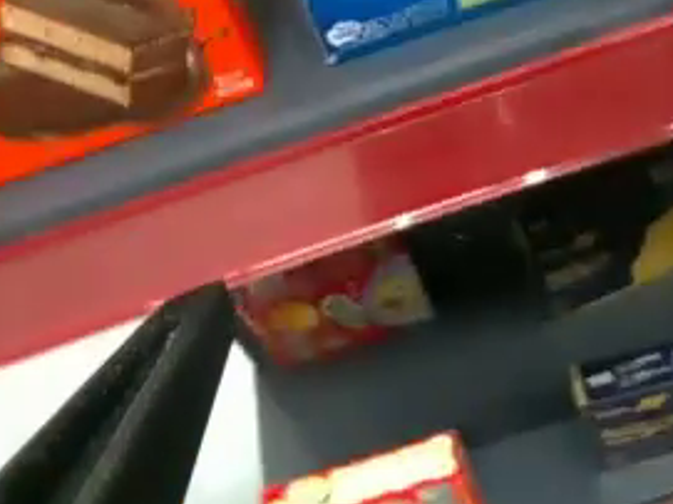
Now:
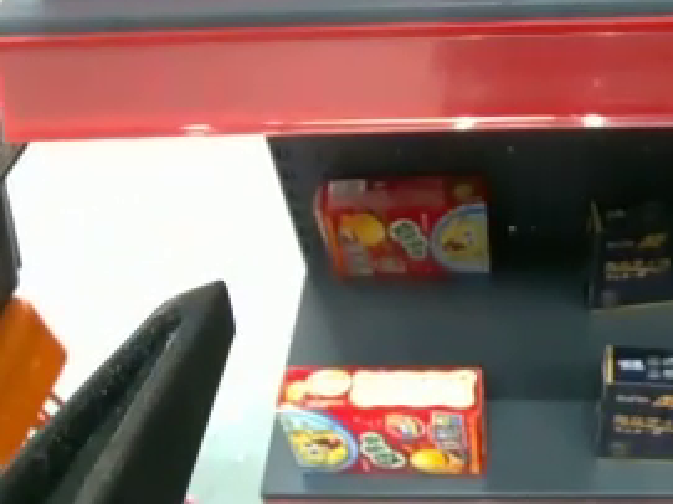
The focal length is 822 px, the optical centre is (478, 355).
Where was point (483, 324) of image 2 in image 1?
[444, 370]
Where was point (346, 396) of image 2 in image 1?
[328, 500]
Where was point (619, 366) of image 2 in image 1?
[589, 384]
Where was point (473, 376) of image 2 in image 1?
[447, 439]
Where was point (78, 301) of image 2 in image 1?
hidden
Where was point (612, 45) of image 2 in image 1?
[459, 122]
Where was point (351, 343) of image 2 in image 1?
[319, 434]
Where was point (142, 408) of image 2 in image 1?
on the gripper
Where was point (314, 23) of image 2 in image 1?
[140, 196]
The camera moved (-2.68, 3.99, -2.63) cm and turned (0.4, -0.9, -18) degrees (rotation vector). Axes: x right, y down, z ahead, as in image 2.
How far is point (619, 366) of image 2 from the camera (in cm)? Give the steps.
Same point in image 1: (589, 384)
Lens distortion: small
Corrected for the turn = (589, 384) rotated by (-0.4, 0.9, 18) degrees = (587, 425)
Parallax in y = 425 - 366 = 59 px
Pixels from centre = 425 - 355 = 70 px
Depth = (focal length * move down - pixels from centre * move ahead) / parallax = (822 * 3.99 - 70 * (-2.63)) / 59 = (3279.78 - (-184.1)) / 59 = 3463.88 / 59 = 58.7 cm
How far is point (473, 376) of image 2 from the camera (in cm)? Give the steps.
Same point in image 1: (447, 439)
Lens distortion: small
Corrected for the turn = (447, 439) rotated by (-0.4, 0.9, 18) degrees = (434, 433)
Parallax in y = 433 - 376 = 57 px
Pixels from centre = 433 - 355 = 78 px
Depth = (focal length * move down - pixels from centre * move ahead) / parallax = (822 * 3.99 - 78 * (-2.63)) / 57 = (3279.78 - (-205.14)) / 57 = 3484.92 / 57 = 61.1 cm
